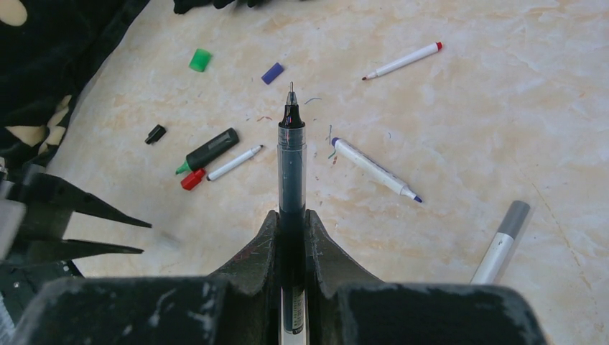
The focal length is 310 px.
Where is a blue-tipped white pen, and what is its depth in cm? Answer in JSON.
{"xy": [386, 177], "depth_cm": 30.3}
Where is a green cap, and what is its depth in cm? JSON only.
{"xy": [202, 57], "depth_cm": 46.9}
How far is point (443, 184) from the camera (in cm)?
28.8
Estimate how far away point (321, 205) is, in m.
0.33
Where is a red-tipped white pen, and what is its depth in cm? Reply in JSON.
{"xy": [432, 48], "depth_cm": 32.6}
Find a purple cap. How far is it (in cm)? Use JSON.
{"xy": [276, 71], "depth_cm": 40.6}
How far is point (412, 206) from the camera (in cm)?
29.2
